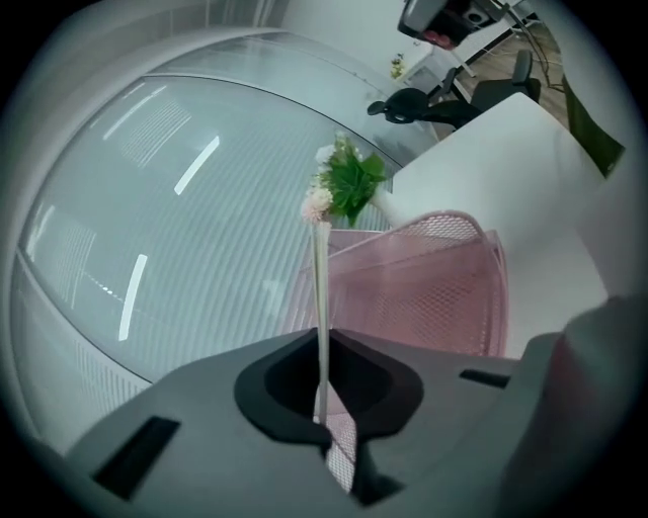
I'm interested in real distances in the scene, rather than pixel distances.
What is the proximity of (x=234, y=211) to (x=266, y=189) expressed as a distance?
115 mm

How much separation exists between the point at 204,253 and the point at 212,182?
20.4cm

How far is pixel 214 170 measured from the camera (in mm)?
353

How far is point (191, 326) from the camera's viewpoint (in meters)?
0.273

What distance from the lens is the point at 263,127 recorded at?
1.444 feet

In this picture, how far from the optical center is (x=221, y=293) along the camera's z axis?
0.317 m

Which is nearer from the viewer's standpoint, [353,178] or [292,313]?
[353,178]

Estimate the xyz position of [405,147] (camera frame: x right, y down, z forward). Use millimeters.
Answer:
(541, -735, 813)

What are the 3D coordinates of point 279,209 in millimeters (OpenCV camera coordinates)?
(-125, -136, 415)

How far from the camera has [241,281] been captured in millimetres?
343

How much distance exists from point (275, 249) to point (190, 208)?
257 millimetres

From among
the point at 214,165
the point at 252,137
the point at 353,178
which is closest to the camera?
the point at 353,178

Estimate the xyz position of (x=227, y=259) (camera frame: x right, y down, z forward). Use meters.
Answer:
(-0.237, 0.005, 0.338)

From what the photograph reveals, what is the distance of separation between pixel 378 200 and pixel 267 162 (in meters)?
0.361

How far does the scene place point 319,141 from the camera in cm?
52.7

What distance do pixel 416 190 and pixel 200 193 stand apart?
682mm

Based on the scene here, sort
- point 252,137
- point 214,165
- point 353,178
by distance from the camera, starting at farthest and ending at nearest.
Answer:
point 252,137, point 214,165, point 353,178

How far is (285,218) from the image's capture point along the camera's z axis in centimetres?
41.7

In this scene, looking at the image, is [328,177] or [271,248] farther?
[271,248]

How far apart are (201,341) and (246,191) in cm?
40.5

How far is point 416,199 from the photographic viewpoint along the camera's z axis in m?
0.460

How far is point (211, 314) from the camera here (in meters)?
0.298

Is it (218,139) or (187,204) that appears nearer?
(187,204)
